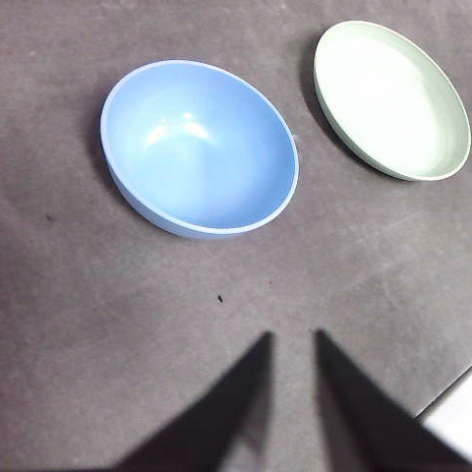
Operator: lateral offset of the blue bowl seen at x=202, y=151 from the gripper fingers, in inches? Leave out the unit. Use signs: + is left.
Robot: +3.0
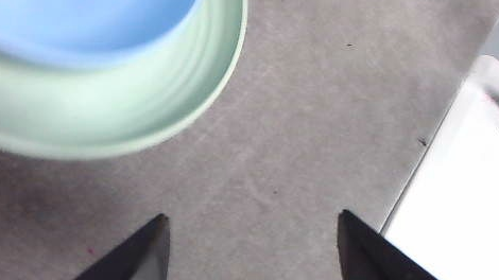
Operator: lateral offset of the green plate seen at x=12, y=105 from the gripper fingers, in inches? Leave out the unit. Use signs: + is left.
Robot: +4.9
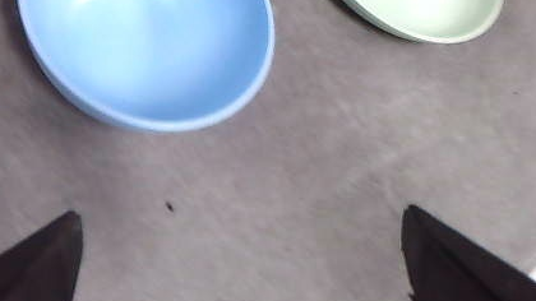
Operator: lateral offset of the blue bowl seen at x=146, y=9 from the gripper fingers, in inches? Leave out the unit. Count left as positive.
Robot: +2.4
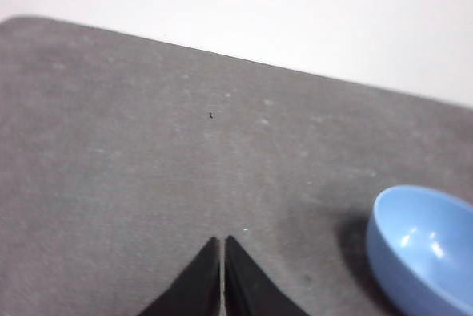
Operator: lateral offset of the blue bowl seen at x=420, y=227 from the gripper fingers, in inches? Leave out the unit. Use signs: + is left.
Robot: -7.0
